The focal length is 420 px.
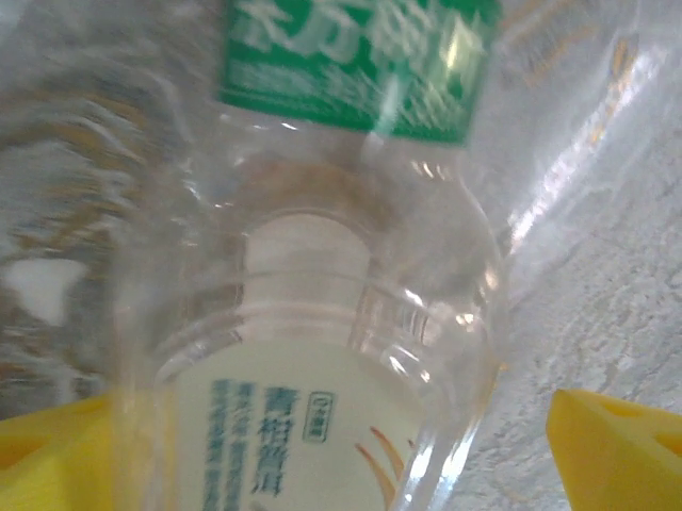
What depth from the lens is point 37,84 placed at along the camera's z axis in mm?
91

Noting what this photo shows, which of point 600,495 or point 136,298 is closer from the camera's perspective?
point 600,495

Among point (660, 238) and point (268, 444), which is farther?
point (660, 238)

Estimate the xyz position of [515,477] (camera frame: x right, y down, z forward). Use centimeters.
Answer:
(5.7, 7.5, 13.9)

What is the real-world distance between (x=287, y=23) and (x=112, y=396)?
0.083 metres

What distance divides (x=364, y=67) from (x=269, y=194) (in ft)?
0.120

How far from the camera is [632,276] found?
0.372ft

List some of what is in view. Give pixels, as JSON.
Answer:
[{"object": "green-labelled clear bottle", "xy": [321, 320]}]

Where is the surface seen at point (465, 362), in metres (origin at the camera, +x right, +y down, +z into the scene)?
(0.035, 0.031, 0.121)

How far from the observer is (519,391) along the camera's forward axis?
12.6 cm

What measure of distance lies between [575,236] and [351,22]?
7.7cm

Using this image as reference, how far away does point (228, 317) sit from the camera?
110 mm

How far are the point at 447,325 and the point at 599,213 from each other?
1.92 inches

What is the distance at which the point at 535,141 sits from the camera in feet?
0.326

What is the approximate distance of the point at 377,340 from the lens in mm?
113

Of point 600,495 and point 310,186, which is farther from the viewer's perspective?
point 310,186

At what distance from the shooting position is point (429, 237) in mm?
107

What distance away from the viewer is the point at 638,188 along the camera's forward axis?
0.104 metres
